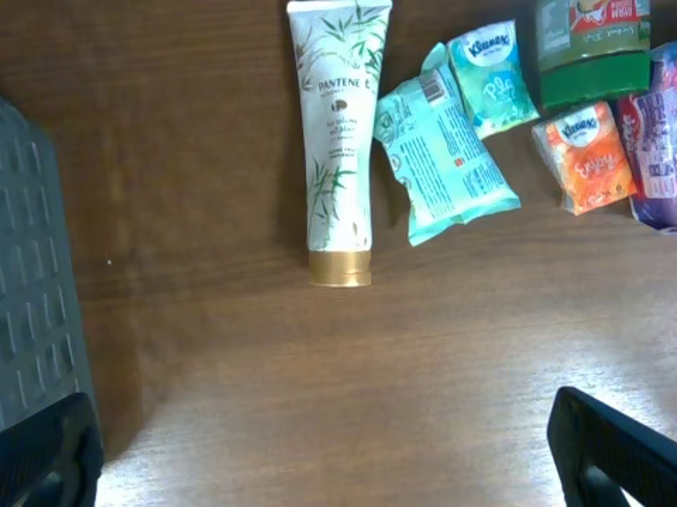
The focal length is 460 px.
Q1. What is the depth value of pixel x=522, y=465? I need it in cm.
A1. Approximately 41.1 cm.

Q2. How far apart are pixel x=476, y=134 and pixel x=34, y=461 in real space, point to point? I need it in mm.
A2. Approximately 320 mm.

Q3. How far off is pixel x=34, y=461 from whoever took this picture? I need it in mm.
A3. Approximately 74 mm.

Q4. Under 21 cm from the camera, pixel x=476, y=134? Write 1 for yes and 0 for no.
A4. 0

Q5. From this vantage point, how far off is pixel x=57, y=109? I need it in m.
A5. Approximately 0.353 m.

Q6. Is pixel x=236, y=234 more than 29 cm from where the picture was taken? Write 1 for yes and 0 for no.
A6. 1

